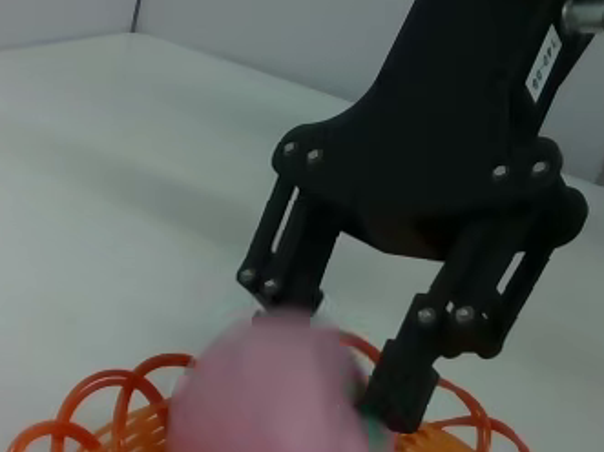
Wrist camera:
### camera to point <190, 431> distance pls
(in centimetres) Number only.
26.1

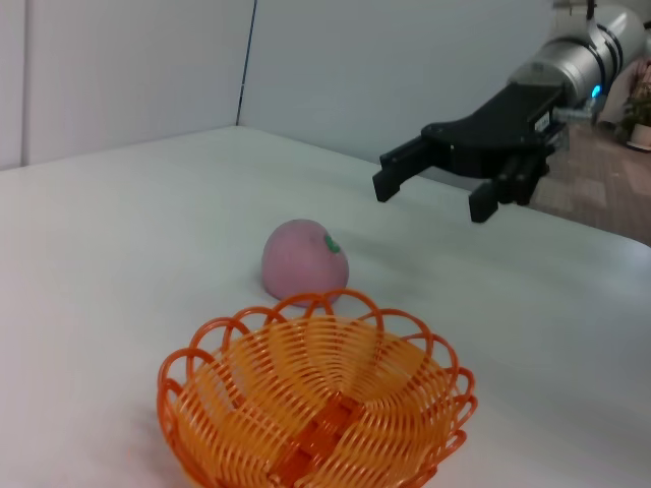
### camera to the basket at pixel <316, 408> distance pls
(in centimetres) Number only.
30.8

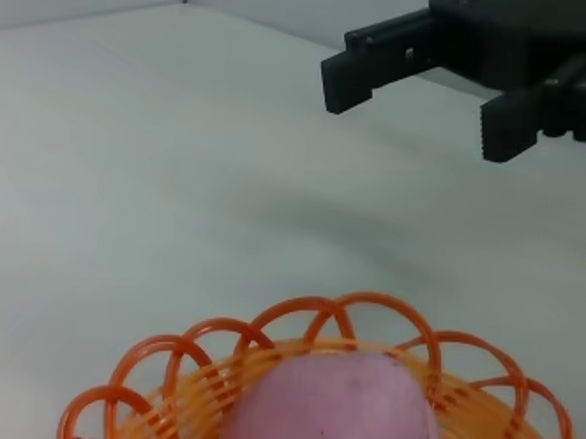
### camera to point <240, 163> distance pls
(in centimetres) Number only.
56.7

